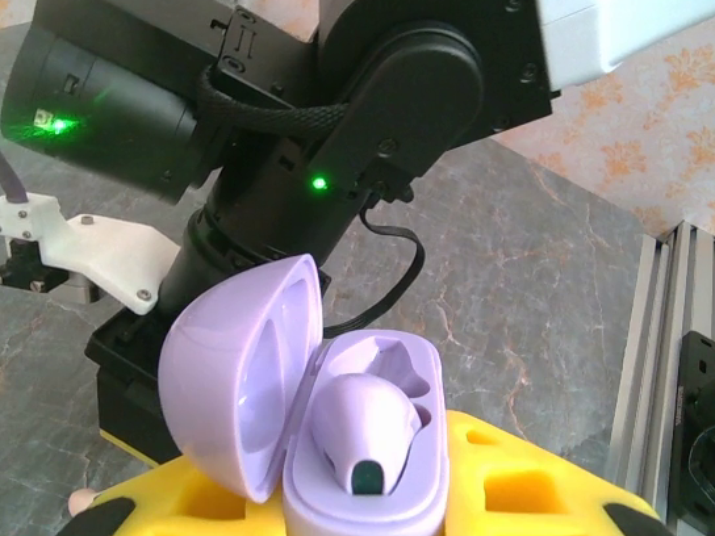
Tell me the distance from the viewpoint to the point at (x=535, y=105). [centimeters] 15.7 cm
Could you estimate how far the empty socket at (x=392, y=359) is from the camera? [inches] 3.6 in
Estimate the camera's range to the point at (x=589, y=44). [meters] 0.145 m
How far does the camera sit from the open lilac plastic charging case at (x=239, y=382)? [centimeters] 5.6 cm
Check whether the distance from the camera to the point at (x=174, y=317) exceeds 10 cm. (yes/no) Yes
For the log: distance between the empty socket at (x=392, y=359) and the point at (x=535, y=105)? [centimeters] 10.5 cm
